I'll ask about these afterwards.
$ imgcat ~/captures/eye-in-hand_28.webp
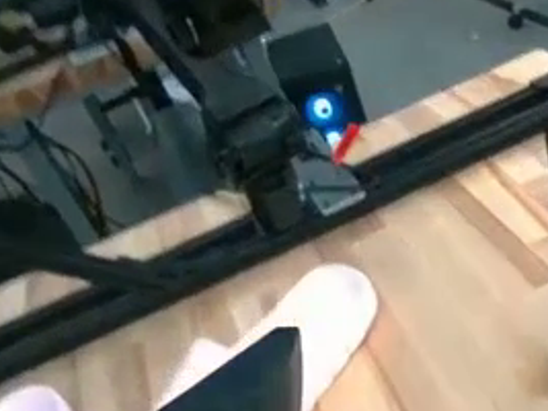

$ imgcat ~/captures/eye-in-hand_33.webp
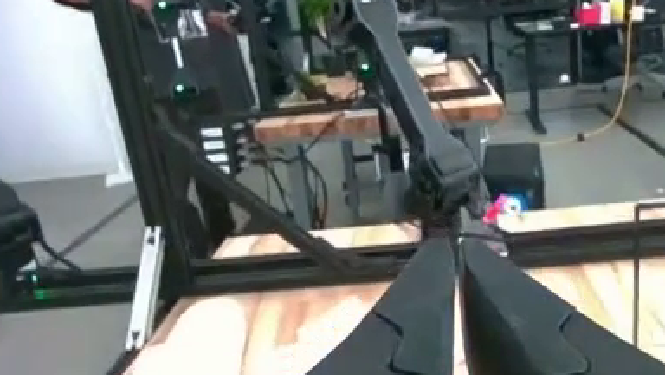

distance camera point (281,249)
89 centimetres.
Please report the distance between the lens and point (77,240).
344 centimetres.
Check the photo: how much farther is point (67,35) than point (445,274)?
396 centimetres.
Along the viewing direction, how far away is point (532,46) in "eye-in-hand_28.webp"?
273 centimetres.
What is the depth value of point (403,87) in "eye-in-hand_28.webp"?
285 centimetres.
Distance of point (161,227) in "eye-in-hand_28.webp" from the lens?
83 centimetres.
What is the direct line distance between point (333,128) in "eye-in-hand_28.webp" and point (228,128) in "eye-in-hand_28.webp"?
148 centimetres.
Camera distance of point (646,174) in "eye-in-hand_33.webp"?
304 centimetres.
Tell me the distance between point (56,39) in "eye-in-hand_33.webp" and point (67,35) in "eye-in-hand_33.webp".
8 centimetres.
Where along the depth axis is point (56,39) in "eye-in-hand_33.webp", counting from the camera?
406 centimetres.
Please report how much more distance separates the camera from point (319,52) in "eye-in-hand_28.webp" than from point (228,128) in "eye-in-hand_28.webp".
151 centimetres.
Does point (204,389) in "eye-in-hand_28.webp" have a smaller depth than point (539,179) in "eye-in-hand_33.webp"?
Yes.
